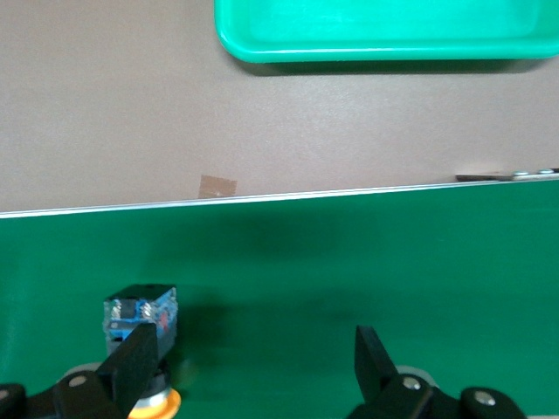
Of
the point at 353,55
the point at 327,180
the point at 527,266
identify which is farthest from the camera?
the point at 327,180

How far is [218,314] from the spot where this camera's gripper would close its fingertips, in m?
0.061

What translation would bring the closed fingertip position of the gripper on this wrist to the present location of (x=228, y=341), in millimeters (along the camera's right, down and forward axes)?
(-24, 25, 54)

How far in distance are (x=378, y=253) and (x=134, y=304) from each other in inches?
5.52

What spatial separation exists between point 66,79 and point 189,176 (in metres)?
0.126

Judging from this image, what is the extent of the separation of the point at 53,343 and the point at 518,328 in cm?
30.1

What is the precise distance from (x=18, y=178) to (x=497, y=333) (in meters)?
0.381

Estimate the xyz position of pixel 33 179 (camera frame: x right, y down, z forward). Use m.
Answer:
(-0.211, -0.027, 0.285)

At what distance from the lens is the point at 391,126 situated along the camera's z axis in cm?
26.1

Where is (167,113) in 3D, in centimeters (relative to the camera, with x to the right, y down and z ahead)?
(-9.2, -7.9, 27.0)

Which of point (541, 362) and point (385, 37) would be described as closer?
point (541, 362)

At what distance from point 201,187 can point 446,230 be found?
0.184m

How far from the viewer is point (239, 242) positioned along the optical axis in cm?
20.9

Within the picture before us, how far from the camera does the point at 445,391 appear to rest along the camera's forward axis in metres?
0.213

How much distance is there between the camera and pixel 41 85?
0.896ft

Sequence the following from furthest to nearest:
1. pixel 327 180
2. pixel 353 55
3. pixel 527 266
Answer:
1. pixel 327 180
2. pixel 353 55
3. pixel 527 266

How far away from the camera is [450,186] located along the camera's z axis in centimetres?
19.9

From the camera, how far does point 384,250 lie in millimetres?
205

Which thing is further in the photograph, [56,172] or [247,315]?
[56,172]

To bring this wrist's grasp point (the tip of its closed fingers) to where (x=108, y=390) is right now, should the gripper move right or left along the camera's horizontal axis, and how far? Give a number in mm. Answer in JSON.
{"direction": "left", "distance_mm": 46}

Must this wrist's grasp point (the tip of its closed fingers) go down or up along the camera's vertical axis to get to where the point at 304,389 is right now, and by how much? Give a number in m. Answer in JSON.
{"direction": "down", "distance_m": 0.057}

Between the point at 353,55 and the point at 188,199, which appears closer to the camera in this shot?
the point at 353,55

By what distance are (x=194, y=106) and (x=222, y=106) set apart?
2.3cm

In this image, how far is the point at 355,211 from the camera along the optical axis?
0.203m

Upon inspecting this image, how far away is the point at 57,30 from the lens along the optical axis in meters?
0.266

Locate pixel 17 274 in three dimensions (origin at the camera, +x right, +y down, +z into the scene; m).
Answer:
(-0.174, 0.042, 0.220)

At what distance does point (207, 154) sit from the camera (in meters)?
0.273
